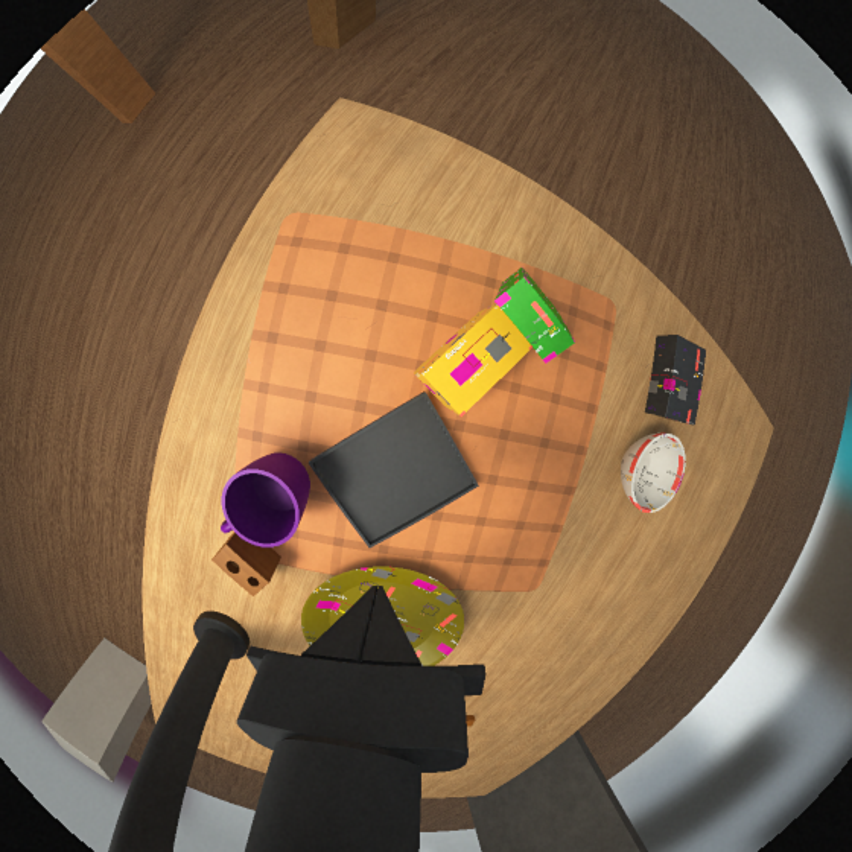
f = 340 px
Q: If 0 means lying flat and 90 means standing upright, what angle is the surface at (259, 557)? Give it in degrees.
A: 90
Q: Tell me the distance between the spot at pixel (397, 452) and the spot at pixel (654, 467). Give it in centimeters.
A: 36.6
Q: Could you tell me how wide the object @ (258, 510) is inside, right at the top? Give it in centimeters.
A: 7.2
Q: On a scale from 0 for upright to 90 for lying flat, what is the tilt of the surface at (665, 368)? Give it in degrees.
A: 1
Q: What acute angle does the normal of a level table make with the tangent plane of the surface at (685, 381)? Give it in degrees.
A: 90
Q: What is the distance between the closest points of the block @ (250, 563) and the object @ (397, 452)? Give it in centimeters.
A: 10.7
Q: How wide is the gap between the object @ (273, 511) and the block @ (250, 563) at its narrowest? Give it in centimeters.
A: 1.4
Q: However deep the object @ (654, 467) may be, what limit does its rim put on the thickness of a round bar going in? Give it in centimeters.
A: 10.0
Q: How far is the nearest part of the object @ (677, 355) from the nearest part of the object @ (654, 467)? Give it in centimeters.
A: 2.0
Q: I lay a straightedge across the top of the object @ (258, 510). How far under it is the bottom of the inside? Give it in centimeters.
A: 7.0
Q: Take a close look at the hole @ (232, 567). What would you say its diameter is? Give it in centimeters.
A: 1.7
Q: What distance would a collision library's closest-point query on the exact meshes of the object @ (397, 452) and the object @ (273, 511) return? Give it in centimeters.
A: 0.9
